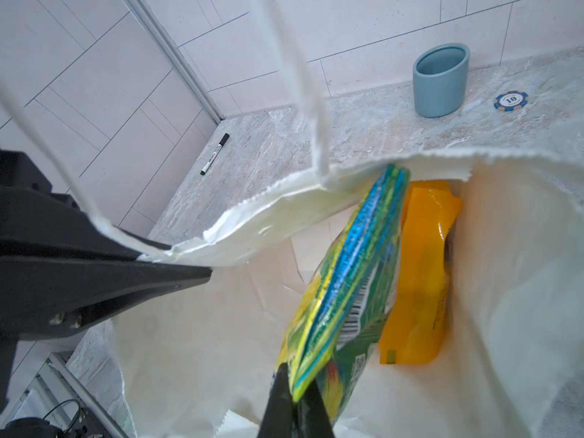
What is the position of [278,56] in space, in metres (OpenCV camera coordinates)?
(-0.033, -0.351, 0.598)

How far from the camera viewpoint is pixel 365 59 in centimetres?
54.5

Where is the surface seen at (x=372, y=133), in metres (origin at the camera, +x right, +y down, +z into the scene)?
(0.155, -0.152, 0.484)

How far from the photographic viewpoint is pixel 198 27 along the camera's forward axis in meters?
0.65

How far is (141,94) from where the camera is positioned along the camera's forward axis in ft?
2.23

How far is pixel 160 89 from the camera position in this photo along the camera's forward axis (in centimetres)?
71.7

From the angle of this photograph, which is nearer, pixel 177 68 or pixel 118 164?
pixel 118 164

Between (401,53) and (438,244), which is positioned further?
(401,53)

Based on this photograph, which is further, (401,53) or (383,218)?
(401,53)

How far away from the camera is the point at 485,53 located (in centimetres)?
45.8

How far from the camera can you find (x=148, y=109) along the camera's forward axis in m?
0.69

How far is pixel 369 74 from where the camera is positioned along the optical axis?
1.839ft

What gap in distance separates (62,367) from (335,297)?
27.74 inches

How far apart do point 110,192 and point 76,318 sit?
0.64m

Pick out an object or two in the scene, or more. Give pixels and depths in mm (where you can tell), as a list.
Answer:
- cord handle (313,132)
- paper bag (525,288)
- green-yellow packet (351,288): 79 mm

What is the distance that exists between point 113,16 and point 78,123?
0.26 m

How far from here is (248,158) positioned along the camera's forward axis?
0.63 meters

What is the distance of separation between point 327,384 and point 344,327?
0.065ft
